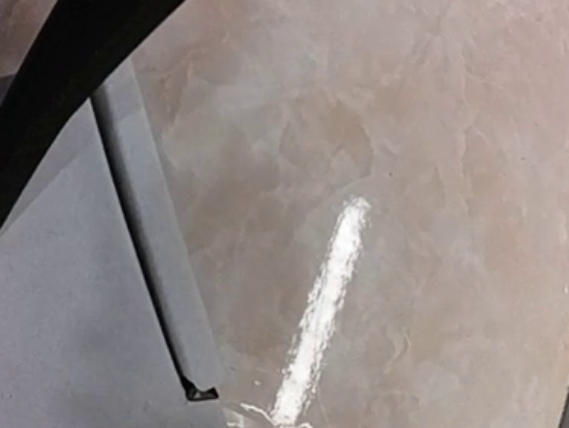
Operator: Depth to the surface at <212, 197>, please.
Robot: It's 144 millimeters away.
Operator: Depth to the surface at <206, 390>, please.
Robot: It's 113 millimeters away.
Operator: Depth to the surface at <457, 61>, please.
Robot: It's 186 millimeters away.
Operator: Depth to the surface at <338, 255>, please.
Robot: It's 155 millimeters away.
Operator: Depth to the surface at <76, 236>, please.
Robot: It's 106 millimeters away.
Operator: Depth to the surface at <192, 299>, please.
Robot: It's 113 millimeters away.
